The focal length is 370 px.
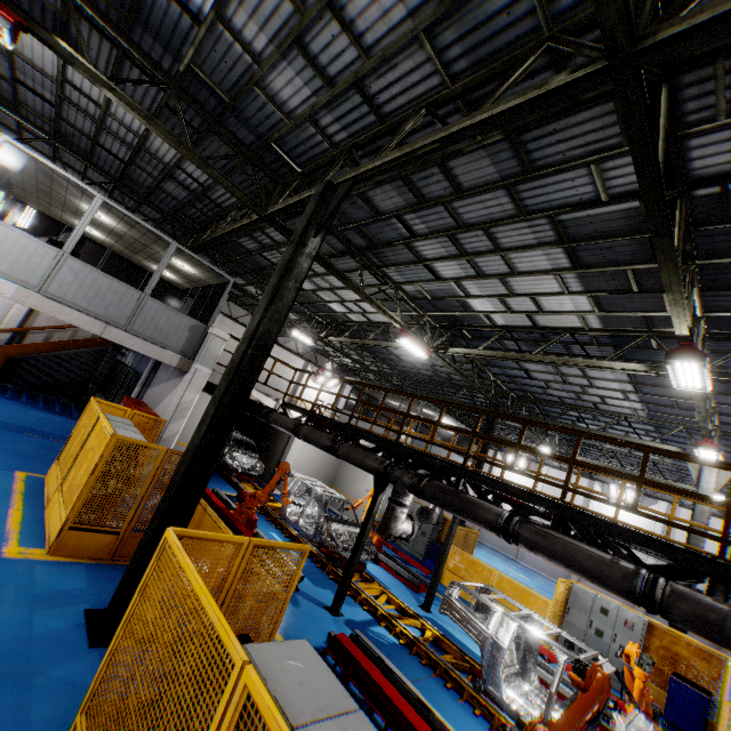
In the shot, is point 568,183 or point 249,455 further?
point 249,455

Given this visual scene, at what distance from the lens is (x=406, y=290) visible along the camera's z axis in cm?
1261

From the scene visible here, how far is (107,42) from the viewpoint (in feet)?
23.7

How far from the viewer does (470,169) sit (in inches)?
267

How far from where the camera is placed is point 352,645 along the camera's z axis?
20.6ft

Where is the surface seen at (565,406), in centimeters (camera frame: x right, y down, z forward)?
(937, 190, 1709)

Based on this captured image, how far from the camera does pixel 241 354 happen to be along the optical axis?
238 inches

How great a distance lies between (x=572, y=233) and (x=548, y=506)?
5262mm

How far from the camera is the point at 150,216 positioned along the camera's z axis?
50.8 ft

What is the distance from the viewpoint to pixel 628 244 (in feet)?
22.9

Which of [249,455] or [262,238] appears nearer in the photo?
[262,238]

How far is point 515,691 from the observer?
7359 millimetres

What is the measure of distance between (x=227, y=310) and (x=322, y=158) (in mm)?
17853

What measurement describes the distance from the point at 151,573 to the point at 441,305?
35.9 feet

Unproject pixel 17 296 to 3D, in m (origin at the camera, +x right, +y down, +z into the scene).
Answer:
(-8.39, -1.67, 8.81)

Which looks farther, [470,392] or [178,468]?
[470,392]

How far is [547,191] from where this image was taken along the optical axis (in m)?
6.57

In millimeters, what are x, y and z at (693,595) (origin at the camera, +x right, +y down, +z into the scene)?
(4127, 2893, 4594)

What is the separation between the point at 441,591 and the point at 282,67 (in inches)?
626

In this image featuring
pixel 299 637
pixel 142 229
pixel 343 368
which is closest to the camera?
pixel 299 637

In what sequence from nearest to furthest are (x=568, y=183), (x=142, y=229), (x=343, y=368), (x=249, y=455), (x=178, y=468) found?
(x=178, y=468)
(x=568, y=183)
(x=142, y=229)
(x=249, y=455)
(x=343, y=368)

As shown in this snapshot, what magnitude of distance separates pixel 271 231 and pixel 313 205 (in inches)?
248

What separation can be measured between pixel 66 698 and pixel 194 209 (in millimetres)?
13272
